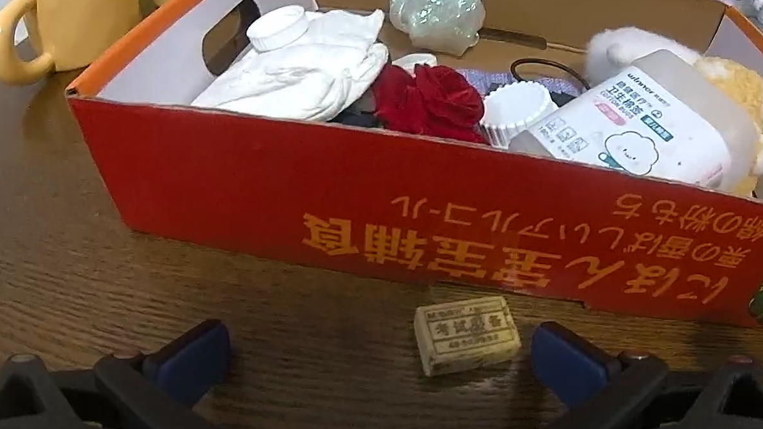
Prompt: Sweeping a sheet leftward across the whole view, which ends up covered first: the eraser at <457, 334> or the white cap at <283, 25>?
A: the eraser
B: the white cap
Response: A

Prompt: If you number the objects in this photo along a horizontal line so that the red fabric flower at <436, 103> gets a larger number than the white cap at <283, 25>, do you start counting from the right or left?
A: right
B: left
Response: B

Prompt: Scanning this photo from bottom to top, which do you reach first, the red fabric flower at <436, 103> or the eraser?
A: the eraser
B: the red fabric flower
Response: A

